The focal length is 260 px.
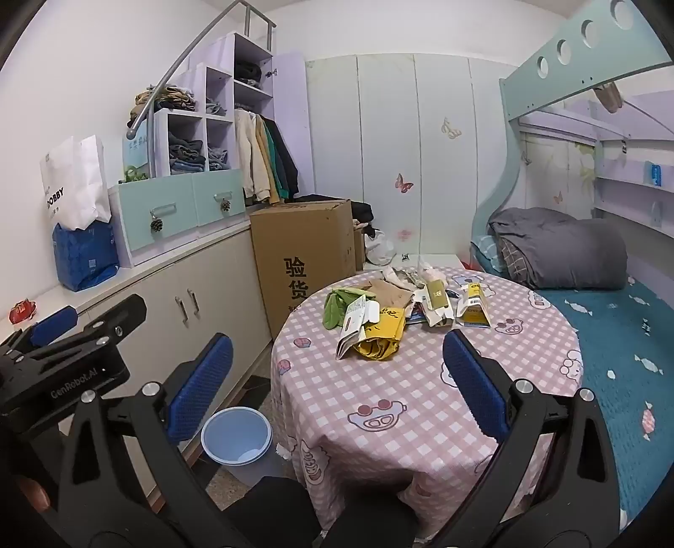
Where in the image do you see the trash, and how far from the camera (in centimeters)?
(400,312), 40.4 centimeters

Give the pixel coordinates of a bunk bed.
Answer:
(611, 337)

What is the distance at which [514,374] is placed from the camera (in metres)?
0.273

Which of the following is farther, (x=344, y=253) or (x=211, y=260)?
(x=344, y=253)

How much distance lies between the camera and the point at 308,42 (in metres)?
1.415

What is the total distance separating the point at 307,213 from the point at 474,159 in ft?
3.886

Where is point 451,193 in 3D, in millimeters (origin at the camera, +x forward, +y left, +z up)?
(1578, -749, 437)

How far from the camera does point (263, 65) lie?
144.6 centimetres

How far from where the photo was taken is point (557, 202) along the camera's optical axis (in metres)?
1.355

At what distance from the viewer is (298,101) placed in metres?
1.533

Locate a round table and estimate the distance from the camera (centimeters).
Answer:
[421,380], 30.5 centimeters

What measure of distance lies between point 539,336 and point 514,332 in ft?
0.166

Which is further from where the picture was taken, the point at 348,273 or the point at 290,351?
the point at 348,273

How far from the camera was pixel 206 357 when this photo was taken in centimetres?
8.5

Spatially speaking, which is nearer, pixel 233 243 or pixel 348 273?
pixel 233 243

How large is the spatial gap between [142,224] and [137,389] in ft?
1.827

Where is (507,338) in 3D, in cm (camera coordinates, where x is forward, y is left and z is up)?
(35.1, -28.0, -13.1)

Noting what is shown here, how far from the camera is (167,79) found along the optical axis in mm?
706

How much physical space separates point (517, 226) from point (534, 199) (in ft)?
1.587

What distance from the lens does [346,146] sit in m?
1.637
